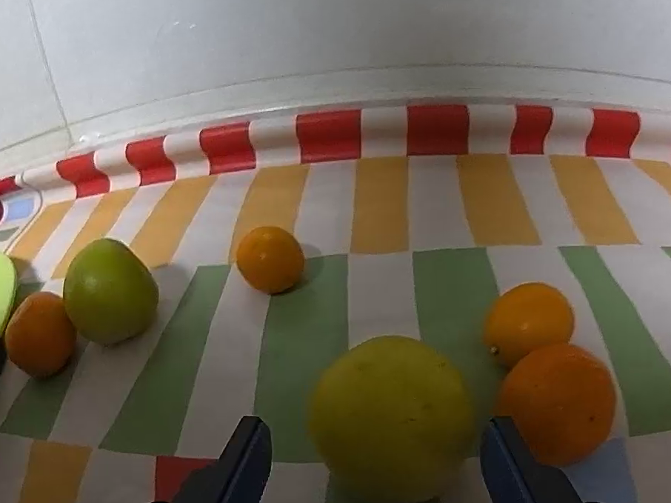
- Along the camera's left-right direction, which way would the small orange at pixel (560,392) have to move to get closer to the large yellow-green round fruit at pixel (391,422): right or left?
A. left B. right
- A. left
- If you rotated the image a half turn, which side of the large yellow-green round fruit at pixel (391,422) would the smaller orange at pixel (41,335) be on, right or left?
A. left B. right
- B. right
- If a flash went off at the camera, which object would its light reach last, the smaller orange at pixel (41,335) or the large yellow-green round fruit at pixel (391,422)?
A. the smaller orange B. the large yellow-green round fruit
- A. the smaller orange
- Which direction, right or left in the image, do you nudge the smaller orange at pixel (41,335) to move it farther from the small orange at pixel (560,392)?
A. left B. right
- A. left
